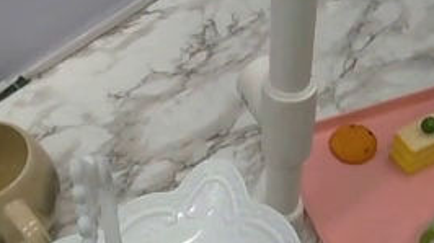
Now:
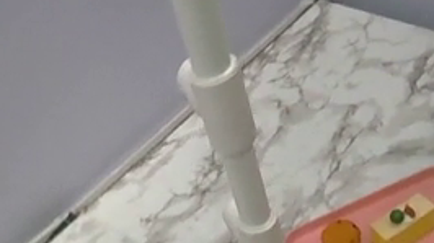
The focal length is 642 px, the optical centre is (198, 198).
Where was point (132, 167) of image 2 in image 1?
[103, 34]
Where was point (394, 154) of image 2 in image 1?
[420, 60]
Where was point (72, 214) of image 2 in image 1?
[23, 78]
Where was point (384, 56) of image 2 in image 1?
out of view
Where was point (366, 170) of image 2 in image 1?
[386, 74]
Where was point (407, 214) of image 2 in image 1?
out of view
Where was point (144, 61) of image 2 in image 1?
out of view
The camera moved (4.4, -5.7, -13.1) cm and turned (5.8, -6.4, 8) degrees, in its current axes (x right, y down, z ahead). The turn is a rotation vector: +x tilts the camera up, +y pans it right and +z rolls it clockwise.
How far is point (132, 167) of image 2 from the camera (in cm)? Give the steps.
Match in image 1: (103, 34)
Lens distortion: small
With the camera's turn undone = (103, 34) rotated by (-5.8, 6.4, -8) degrees = (160, 112)
Disparity in y = 112 - 167 = -55 px
Pixels from centre = 112 - 198 = -86 px
Depth = (focal length × move down - pixels from centre × move ahead) / disparity = (642 × (-5.7) - (-86) × (-13.1)) / (-55) = (-3659.4 - 1126.6) / (-55) = -4786 / (-55) = 87.0 cm
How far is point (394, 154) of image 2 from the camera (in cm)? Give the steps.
Match in image 1: (420, 60)
Lens distortion: small
With the camera's turn undone = (420, 60) rotated by (-5.8, 6.4, -8) degrees = (481, 87)
Disparity in x = 481 - 394 = 87 px
Pixels from centre = 481 - 198 = 283 px
Depth = (focal length × move right - pixels from centre × move ahead) / disparity = (642 × 4.4 - 283 × (-13.1)) / 87 = (2824.8 - (-3707.3)) / 87 = 6532.1 / 87 = 75.1 cm
